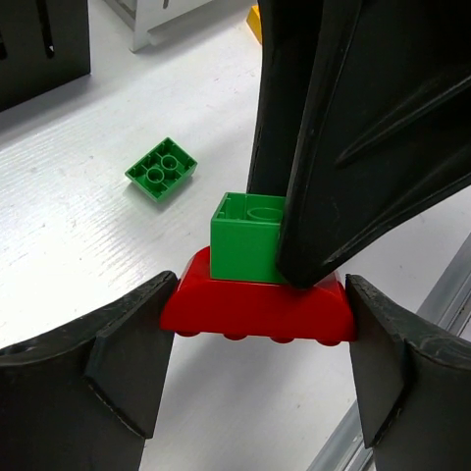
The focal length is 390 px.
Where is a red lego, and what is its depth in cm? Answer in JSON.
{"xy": [237, 309], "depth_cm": 11.7}
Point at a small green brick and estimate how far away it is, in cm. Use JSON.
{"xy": [166, 166], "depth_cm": 31.1}
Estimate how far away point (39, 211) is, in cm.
27.5
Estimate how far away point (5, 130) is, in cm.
28.2
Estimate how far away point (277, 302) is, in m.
0.116
